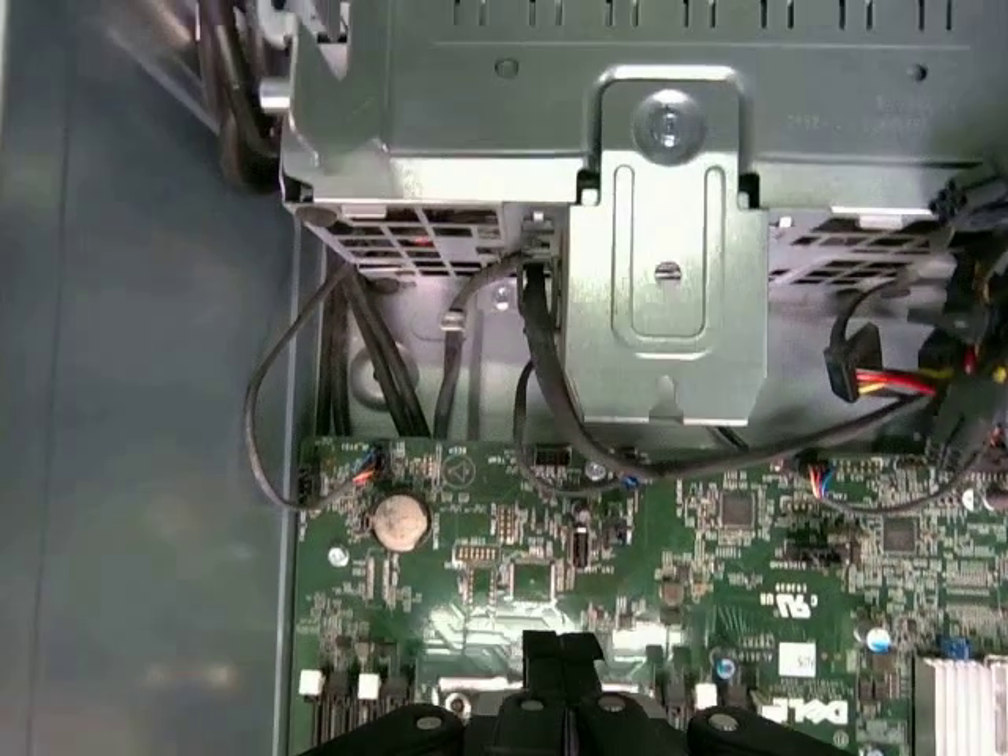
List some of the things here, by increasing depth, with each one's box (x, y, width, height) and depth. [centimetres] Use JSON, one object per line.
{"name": "black cable", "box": [198, 0, 79, 158], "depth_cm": 13.3}
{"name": "black power connector", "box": [929, 164, 79, 69], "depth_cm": 13.8}
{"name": "black cable", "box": [197, 3, 28, 118], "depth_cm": 14.5}
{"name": "black cable", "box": [521, 266, 408, 218], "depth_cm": 15.7}
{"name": "black power connector", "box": [824, 323, 58, 80], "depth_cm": 18.6}
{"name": "black cable", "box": [243, 266, 111, 246], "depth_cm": 19.4}
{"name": "black cable", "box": [433, 252, 95, 187], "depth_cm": 20.6}
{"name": "black cable", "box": [828, 276, 78, 72], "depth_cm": 20.7}
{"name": "silver heat sink", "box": [914, 658, 94, 98], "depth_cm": 21.2}
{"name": "black cable", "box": [814, 455, 167, 63], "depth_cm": 22.2}
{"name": "black cable", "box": [512, 362, 109, 137], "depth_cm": 22.8}
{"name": "green circuit board", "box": [290, 438, 718, 318], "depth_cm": 23.0}
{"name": "black cable", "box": [707, 427, 43, 25], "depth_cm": 23.3}
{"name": "black cable", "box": [315, 287, 25, 149], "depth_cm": 24.4}
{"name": "black cable", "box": [342, 272, 88, 166], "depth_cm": 24.5}
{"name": "black cable", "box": [329, 287, 24, 149], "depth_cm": 24.9}

